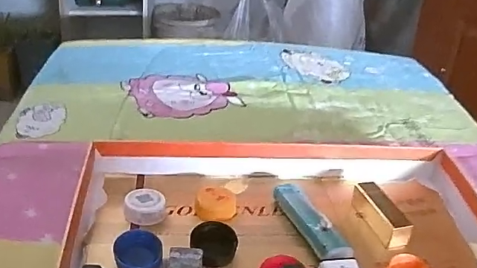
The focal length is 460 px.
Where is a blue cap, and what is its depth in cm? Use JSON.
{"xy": [138, 252], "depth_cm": 27.7}
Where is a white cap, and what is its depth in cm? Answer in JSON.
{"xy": [143, 205], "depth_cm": 31.3}
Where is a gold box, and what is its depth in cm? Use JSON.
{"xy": [384, 215], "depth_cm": 30.3}
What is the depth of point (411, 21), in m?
1.41
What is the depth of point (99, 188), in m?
0.34
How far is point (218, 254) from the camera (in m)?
0.28
